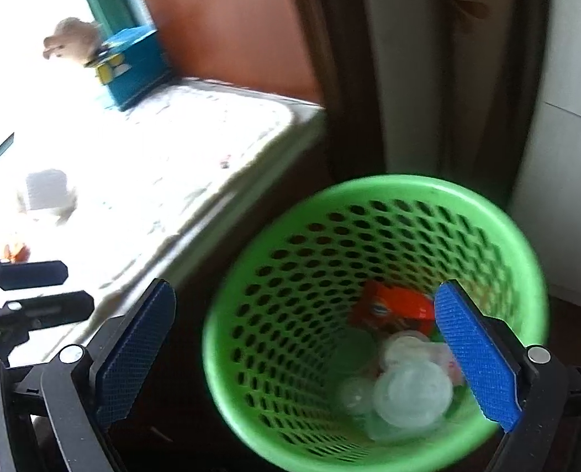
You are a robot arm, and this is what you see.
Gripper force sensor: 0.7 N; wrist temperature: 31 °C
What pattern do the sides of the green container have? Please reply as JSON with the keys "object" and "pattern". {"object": "green container", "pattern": "rows of small oval holes"}
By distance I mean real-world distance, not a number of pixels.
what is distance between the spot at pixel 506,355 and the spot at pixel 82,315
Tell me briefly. Roughly 7.5 in.
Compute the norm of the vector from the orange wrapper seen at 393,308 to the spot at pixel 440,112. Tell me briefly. 17.3 in or so.
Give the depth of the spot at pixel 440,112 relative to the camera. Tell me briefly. It's 24.1 in away.
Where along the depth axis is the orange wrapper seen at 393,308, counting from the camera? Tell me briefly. Somewhere near 15.6 in.
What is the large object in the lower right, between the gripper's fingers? It is a round green plastic basket with some items inside.
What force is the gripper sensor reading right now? The gripper force sensor reads 0.7 N.
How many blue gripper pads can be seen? Two blue pads.
